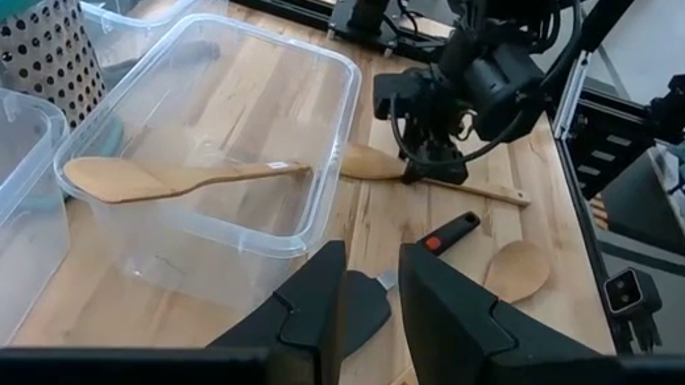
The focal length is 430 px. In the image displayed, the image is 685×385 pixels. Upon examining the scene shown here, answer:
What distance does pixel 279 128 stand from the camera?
583 millimetres

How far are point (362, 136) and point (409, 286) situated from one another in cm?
55.3

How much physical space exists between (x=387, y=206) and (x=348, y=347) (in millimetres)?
196

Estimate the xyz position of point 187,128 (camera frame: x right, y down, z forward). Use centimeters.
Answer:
(-19.6, -8.1, 53.7)

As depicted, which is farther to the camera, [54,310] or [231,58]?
[231,58]

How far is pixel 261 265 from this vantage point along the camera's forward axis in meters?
0.353

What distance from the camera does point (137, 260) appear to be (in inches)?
14.91

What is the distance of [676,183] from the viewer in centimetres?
347.1

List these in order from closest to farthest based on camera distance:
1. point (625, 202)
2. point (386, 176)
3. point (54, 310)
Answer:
1. point (54, 310)
2. point (386, 176)
3. point (625, 202)

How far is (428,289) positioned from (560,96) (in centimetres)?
95.3

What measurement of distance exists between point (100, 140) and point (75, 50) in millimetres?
110

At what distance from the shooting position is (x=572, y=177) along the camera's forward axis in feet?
2.459

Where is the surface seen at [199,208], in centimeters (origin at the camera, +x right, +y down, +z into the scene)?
(-15.6, 1.8, 46.2)

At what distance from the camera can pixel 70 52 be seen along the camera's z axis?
0.365 m

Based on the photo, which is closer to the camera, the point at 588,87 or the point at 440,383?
the point at 440,383

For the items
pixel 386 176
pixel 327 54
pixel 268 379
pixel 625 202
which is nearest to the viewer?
pixel 268 379

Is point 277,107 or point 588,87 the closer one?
point 277,107

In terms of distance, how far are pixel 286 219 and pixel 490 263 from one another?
0.830ft

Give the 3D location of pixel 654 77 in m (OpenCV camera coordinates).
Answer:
(2.303, -0.852, 3.166)

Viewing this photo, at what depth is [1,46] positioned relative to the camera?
0.996 ft

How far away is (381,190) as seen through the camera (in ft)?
1.827

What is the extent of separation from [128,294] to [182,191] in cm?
14.6

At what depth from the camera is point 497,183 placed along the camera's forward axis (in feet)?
2.239
